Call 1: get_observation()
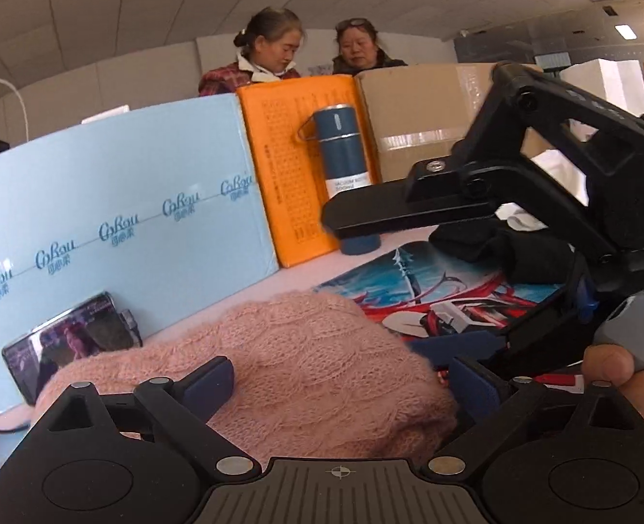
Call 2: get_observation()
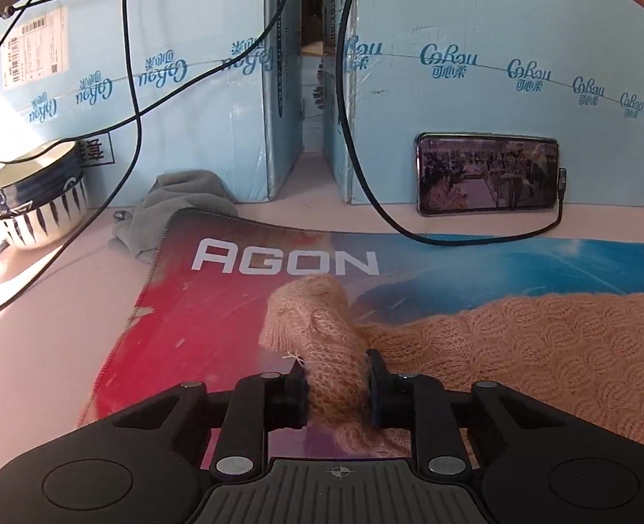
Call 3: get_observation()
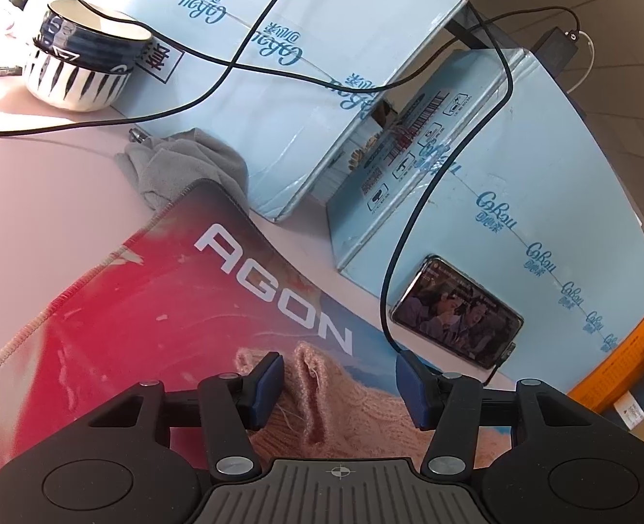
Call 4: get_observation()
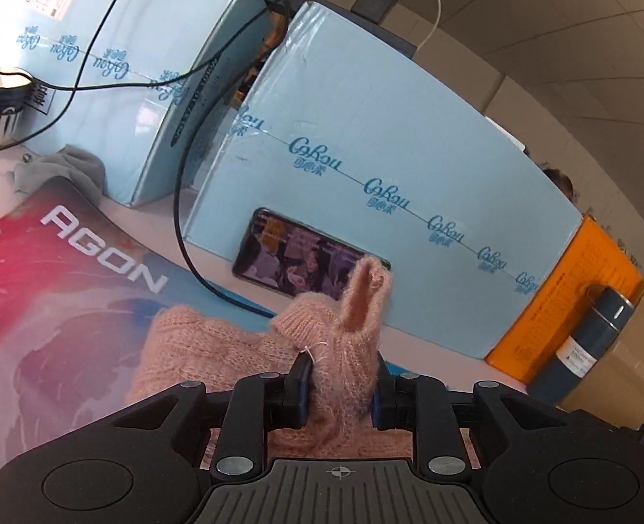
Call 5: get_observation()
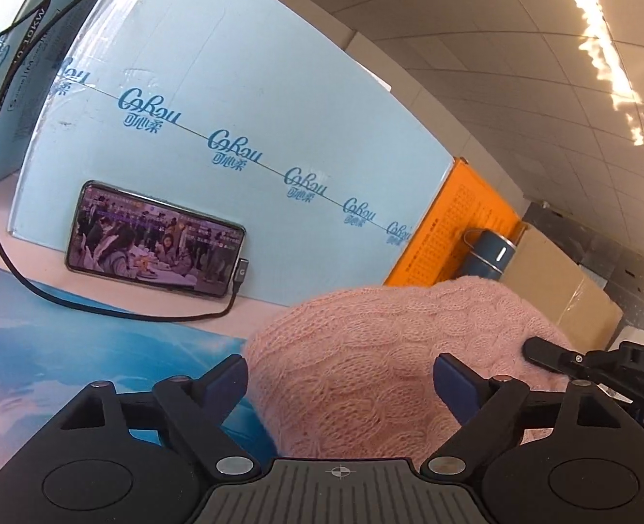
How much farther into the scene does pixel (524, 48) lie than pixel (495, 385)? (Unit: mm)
2055
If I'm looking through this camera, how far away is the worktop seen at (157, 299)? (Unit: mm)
288
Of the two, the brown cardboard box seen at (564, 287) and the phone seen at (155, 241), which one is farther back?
brown cardboard box
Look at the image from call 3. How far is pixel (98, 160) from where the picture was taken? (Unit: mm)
218
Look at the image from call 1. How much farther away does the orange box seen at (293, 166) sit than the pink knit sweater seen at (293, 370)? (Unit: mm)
389
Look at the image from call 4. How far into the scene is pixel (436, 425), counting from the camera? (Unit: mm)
73
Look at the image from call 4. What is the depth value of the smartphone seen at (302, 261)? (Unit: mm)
371
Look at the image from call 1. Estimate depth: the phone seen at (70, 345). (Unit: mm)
330
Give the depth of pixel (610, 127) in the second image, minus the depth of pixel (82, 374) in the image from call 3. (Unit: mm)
187
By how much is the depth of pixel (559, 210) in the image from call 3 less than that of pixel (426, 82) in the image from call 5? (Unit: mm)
3723
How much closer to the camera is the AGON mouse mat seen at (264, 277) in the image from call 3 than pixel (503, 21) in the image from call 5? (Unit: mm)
1752
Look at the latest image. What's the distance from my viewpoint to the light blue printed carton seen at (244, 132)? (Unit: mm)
300
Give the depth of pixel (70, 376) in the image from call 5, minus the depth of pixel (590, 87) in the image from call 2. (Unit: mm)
-112
